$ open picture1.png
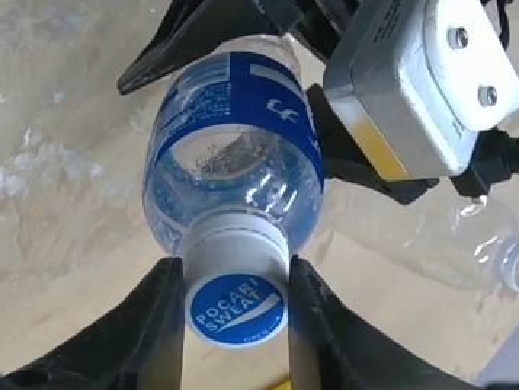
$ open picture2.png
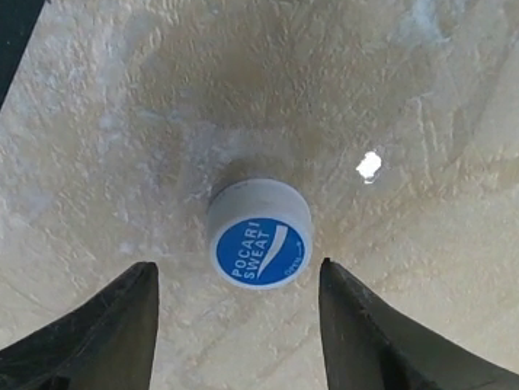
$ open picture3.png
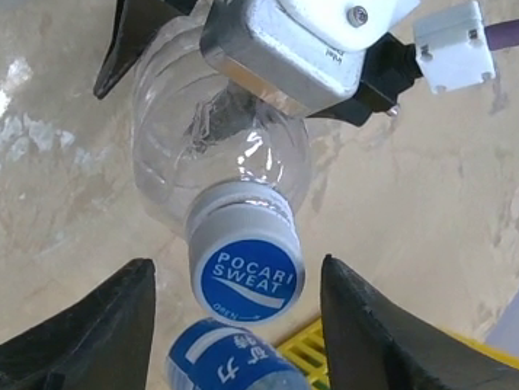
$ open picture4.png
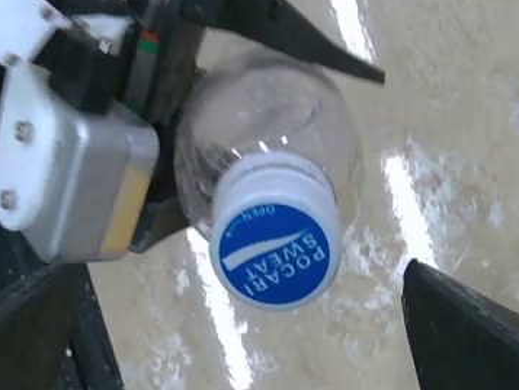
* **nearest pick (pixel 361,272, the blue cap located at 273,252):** blue cap located at 273,252
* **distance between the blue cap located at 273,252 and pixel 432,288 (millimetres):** 35
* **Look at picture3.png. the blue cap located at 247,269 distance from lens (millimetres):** 144
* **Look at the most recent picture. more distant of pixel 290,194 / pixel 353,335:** pixel 353,335
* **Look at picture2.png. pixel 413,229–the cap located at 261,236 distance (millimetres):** 52
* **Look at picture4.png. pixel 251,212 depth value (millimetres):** 122
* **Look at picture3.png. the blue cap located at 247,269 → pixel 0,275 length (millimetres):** 284
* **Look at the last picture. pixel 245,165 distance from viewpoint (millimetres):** 139
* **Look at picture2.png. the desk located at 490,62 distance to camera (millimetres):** 146
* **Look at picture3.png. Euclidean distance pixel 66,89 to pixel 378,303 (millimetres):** 303
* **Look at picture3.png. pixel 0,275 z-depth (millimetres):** 370
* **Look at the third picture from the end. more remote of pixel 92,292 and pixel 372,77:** pixel 92,292
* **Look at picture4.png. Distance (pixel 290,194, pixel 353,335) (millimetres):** 333
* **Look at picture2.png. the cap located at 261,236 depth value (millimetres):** 152
